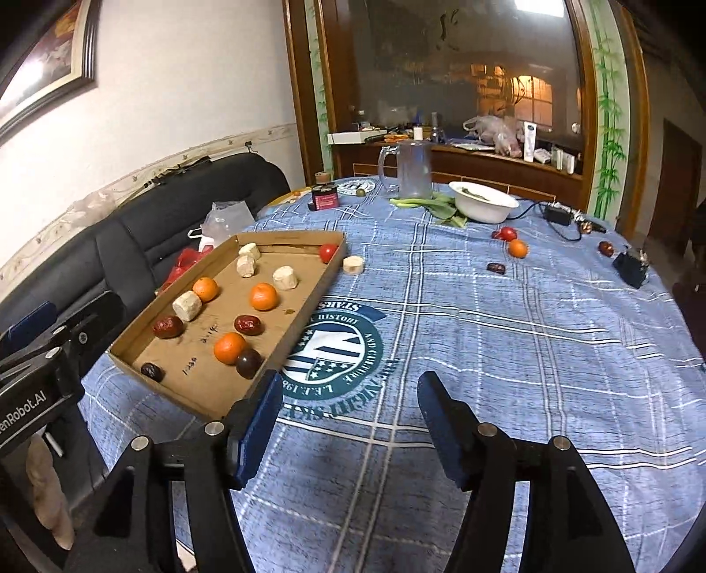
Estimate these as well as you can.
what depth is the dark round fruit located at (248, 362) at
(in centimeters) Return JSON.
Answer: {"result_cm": 22.9}
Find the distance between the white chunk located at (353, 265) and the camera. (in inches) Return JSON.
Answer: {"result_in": 14.1}
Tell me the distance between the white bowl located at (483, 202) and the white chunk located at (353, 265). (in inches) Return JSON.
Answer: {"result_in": 11.1}
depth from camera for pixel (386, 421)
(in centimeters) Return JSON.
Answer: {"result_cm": 19.6}
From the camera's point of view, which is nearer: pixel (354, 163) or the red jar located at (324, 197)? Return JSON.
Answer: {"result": "red jar located at (324, 197)"}
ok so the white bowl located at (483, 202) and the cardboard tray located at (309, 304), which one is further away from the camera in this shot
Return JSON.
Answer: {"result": "white bowl"}
